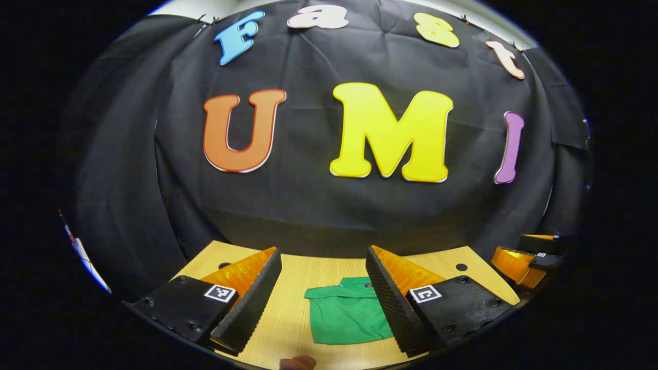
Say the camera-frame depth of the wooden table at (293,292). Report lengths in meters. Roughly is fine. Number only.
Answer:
0.39
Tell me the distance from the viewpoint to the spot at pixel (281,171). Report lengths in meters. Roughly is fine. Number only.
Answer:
0.41
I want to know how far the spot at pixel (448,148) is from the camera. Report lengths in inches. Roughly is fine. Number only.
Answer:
15
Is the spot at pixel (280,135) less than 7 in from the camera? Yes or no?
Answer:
no
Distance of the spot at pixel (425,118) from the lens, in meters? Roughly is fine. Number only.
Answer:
0.34
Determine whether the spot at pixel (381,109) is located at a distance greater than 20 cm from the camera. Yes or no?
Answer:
yes
